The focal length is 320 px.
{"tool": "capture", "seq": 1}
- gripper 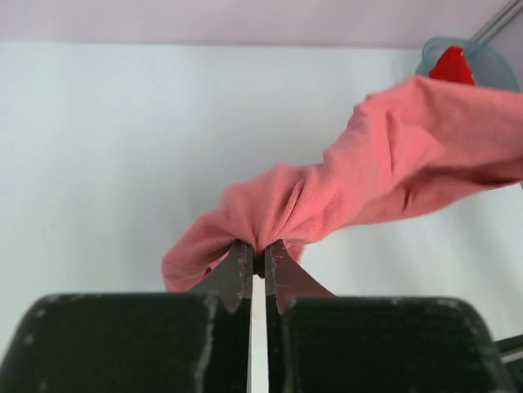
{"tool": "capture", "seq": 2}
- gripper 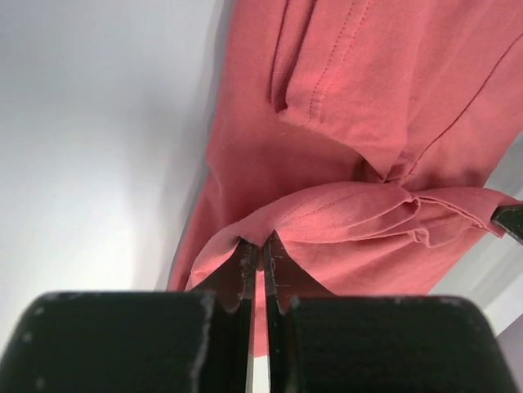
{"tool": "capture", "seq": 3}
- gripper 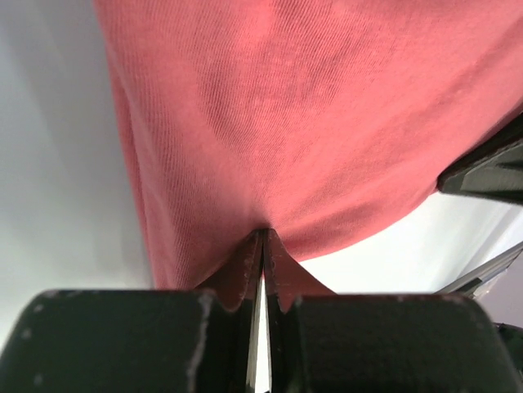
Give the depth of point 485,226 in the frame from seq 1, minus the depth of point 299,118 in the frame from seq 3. 594 mm
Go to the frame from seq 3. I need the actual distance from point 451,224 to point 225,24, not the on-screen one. 318 mm
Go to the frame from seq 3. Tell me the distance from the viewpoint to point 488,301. 777 mm
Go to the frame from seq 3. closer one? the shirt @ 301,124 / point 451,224 The shirt @ 301,124
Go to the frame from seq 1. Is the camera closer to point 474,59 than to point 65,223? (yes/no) No
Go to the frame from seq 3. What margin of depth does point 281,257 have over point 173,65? 32 mm
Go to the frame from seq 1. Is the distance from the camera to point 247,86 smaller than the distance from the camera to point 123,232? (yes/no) No
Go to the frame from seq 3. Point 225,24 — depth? 77 mm
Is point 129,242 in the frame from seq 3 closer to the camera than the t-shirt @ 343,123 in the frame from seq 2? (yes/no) Yes
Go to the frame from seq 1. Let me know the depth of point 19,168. 533 mm
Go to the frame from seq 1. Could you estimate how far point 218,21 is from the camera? 654 mm
